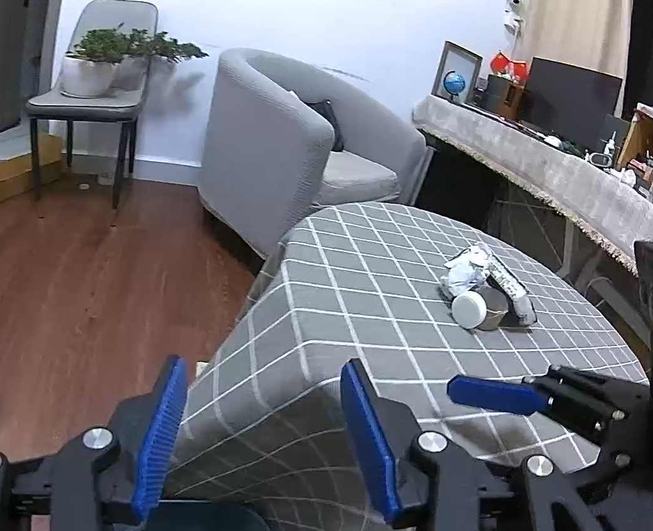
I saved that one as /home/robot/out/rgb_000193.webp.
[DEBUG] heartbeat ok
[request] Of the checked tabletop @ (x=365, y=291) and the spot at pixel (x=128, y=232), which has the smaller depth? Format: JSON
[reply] {"result": "checked tabletop @ (x=365, y=291)"}
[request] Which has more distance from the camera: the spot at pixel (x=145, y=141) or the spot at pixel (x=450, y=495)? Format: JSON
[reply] {"result": "spot at pixel (x=145, y=141)"}
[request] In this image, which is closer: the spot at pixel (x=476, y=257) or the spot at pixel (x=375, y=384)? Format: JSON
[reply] {"result": "spot at pixel (x=375, y=384)"}
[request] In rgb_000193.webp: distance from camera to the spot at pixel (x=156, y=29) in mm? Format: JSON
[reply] {"result_mm": 1260}
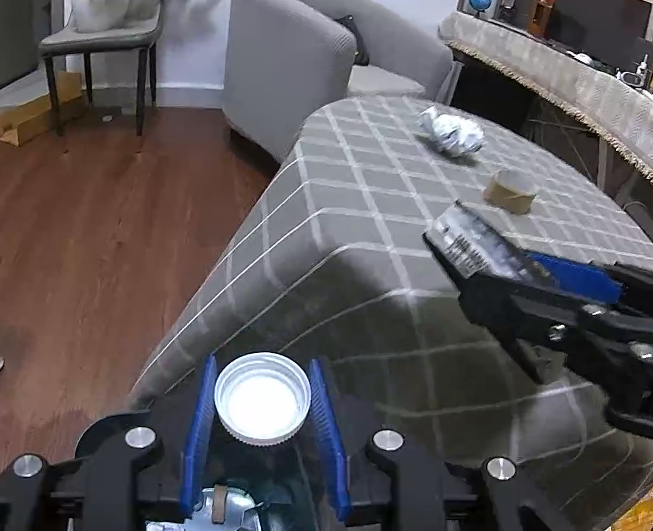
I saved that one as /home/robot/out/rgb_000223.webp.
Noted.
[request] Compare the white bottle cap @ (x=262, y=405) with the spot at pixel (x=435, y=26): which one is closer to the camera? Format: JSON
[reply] {"result": "white bottle cap @ (x=262, y=405)"}
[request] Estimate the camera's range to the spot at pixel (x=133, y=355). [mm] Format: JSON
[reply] {"result_mm": 661}
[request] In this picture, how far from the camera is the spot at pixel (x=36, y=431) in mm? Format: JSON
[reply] {"result_mm": 481}
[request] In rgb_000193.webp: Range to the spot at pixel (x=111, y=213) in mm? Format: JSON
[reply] {"result_mm": 1264}
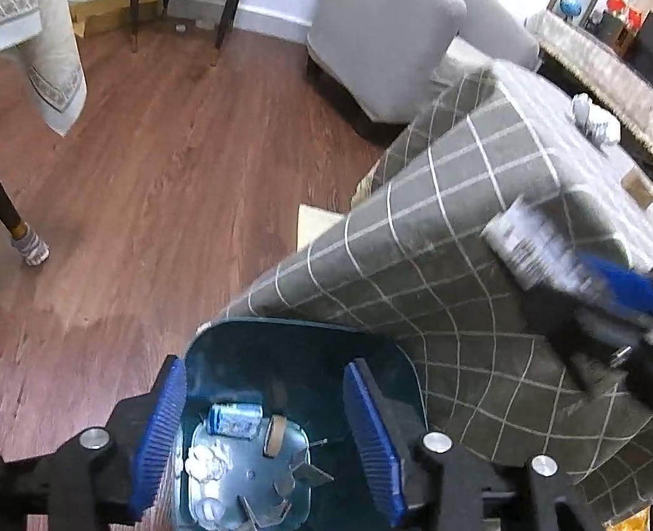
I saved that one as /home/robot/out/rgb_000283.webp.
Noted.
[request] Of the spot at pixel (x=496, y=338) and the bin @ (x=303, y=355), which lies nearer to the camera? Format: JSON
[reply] {"result": "spot at pixel (x=496, y=338)"}
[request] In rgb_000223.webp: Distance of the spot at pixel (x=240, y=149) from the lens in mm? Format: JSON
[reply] {"result_mm": 1333}
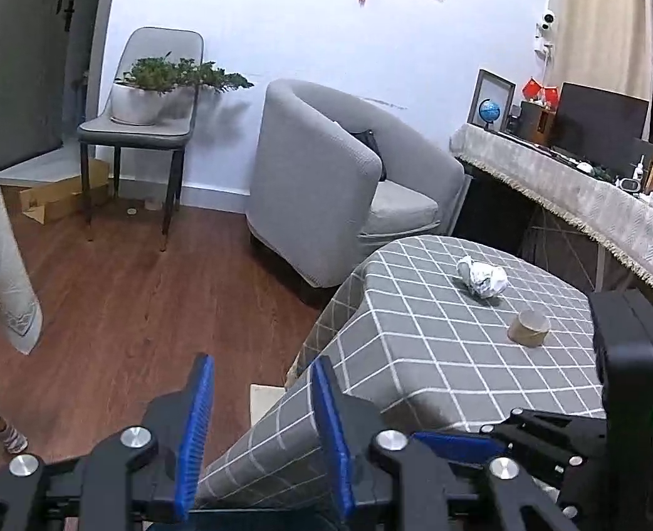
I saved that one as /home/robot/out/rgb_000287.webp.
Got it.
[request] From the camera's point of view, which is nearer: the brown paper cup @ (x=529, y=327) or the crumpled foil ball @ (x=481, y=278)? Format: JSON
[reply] {"result": "brown paper cup"}
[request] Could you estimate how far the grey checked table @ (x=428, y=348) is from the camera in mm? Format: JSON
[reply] {"result_mm": 309}
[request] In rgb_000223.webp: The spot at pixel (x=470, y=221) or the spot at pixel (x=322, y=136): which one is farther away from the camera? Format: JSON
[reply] {"result": "spot at pixel (x=322, y=136)"}
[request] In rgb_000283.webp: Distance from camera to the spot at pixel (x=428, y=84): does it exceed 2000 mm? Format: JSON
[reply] {"result": false}
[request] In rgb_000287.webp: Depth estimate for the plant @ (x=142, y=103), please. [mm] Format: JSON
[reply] {"result_mm": 1157}
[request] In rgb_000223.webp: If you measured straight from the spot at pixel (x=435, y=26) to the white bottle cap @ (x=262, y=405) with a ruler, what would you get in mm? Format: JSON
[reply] {"result_mm": 1908}
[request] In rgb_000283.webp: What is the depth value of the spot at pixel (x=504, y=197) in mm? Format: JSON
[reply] {"result_mm": 227}
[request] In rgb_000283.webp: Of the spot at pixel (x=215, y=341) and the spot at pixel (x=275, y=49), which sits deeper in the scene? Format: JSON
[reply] {"result": "spot at pixel (x=275, y=49)"}
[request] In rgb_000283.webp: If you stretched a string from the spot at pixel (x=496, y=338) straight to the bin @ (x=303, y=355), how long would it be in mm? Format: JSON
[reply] {"result_mm": 201}
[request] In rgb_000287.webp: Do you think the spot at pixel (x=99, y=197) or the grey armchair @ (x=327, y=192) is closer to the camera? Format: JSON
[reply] {"result": "grey armchair @ (x=327, y=192)"}
